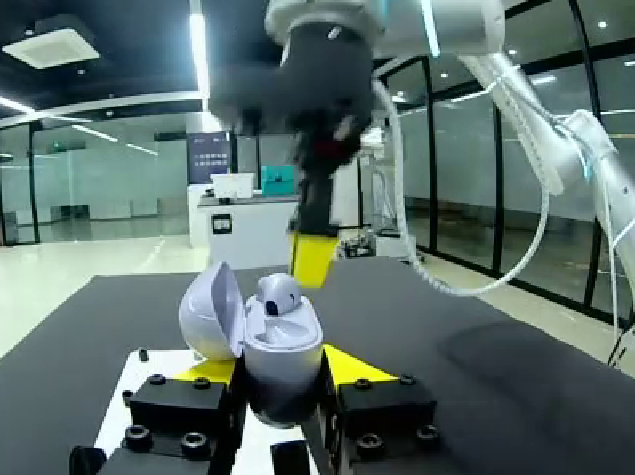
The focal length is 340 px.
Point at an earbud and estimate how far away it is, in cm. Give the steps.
Location: (279, 290)
Edge pixels: (256, 295), (301, 295)
Span in pixels = 301 - 256 = 45 px
Physical span ≈ 1.5 cm
Distance from the camera = focal length · physical span / span in pixels = 340 · 1.5 / 45 = 11.3 cm
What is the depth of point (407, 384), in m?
0.081
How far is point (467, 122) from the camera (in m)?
2.752
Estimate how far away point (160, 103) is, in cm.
436.7
